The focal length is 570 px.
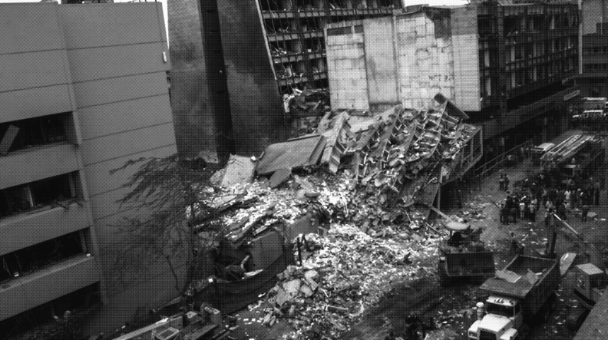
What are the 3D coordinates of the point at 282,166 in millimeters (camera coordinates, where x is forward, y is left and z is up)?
(25906, 961, 140)

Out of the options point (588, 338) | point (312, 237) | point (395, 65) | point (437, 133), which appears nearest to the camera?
point (588, 338)

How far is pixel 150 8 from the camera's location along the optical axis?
1784cm

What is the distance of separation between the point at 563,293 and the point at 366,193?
931 cm

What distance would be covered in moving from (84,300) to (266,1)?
80.8 ft

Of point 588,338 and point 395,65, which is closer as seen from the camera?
point 588,338

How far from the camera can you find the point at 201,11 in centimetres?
3672

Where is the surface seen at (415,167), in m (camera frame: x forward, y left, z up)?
(24.84, -4.88, 0.10)

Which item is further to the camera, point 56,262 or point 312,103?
point 312,103

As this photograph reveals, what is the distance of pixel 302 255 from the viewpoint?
20.4 m

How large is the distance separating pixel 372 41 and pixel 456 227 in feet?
54.1

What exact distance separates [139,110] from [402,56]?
18079 millimetres

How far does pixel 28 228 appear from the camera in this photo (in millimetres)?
15398

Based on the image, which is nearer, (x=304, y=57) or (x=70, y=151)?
(x=70, y=151)

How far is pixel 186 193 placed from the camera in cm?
1784

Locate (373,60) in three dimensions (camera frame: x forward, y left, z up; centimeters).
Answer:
(3325, -406, 642)

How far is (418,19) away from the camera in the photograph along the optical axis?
30359 millimetres

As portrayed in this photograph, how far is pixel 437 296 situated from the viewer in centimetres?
1748

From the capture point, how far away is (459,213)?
25.2 meters

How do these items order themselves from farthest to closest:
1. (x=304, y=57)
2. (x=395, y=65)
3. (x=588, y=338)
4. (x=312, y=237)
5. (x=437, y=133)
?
(x=304, y=57), (x=395, y=65), (x=437, y=133), (x=312, y=237), (x=588, y=338)

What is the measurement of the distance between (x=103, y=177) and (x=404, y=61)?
19704mm

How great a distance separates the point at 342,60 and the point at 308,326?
22.0 m

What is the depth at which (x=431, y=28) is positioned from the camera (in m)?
30.1
